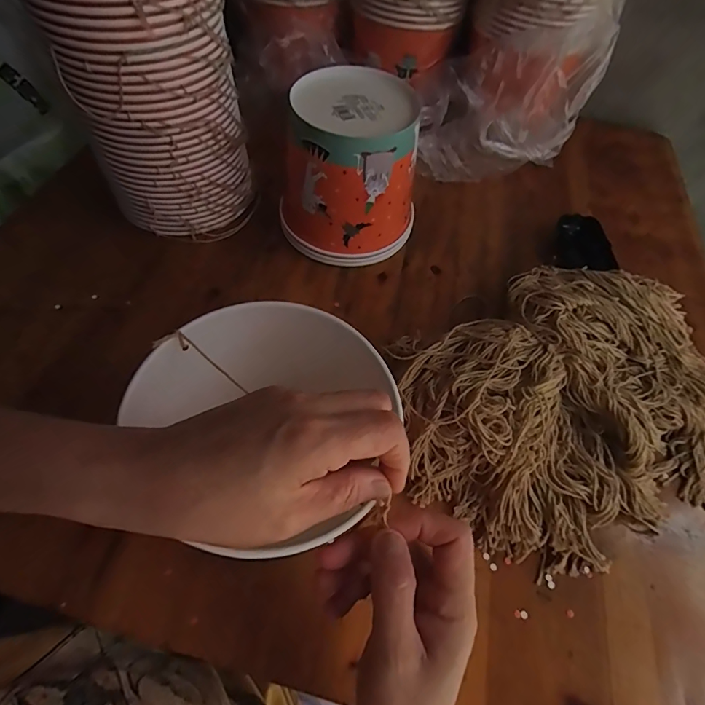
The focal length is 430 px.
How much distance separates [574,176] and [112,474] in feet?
2.19

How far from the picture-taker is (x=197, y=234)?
0.51 meters

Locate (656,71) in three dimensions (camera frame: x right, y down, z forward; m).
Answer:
(0.446, -0.412, 0.625)

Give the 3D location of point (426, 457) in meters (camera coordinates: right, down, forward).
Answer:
(0.062, 0.088, 0.358)

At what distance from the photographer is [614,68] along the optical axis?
625mm

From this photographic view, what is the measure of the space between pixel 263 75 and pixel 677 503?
2.094ft

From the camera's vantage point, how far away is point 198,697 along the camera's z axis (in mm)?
301

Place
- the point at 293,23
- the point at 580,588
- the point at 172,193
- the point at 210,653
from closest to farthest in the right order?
the point at 210,653, the point at 580,588, the point at 172,193, the point at 293,23

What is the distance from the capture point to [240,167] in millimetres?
498

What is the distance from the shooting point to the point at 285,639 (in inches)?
12.08

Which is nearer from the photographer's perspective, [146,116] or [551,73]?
[146,116]

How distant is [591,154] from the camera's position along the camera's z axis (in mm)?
638

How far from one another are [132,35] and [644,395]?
532 mm

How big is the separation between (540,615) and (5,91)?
41.87 inches

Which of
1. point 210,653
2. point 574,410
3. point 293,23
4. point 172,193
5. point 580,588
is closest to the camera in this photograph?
point 210,653

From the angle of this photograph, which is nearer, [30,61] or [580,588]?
[580,588]

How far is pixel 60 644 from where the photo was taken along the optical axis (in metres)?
0.28

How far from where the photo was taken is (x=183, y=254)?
49.6 centimetres

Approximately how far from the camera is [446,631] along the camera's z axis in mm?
206

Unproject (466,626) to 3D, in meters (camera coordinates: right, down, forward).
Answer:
(0.055, 0.133, 0.207)

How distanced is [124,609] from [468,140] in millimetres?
635

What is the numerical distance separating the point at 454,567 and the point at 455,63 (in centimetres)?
61.3

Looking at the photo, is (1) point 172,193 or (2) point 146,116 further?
(1) point 172,193
